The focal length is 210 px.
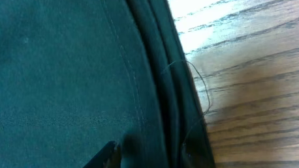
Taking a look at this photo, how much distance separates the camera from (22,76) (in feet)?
0.411

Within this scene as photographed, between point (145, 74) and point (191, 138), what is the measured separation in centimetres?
3.9

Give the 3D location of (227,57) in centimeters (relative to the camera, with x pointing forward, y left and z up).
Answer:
(9.9, -3.6, 1.2)

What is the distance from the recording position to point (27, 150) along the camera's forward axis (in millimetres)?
134

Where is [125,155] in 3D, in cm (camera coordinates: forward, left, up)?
(11.5, 1.3, -3.9)

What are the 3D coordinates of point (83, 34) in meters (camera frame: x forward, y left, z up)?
(0.113, 0.035, 0.027)

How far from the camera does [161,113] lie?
0.108 meters

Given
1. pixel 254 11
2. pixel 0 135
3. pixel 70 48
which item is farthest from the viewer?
pixel 0 135

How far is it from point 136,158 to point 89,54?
6.1cm

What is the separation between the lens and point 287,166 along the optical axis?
0.316 ft

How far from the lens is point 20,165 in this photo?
5.40 inches

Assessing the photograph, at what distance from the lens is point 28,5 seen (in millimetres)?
114

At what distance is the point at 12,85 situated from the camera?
0.128 metres

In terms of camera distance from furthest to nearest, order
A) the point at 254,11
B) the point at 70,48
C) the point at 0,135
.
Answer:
the point at 0,135, the point at 70,48, the point at 254,11

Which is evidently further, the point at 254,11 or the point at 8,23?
the point at 8,23

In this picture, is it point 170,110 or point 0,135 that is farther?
point 0,135

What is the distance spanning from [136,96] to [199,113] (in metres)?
0.033

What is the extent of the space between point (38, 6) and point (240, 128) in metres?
0.122

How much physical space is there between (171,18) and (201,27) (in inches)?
0.60

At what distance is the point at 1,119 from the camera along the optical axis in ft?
0.442

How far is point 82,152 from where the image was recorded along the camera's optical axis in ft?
0.410

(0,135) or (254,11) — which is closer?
(254,11)

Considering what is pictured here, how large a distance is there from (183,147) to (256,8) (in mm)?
71
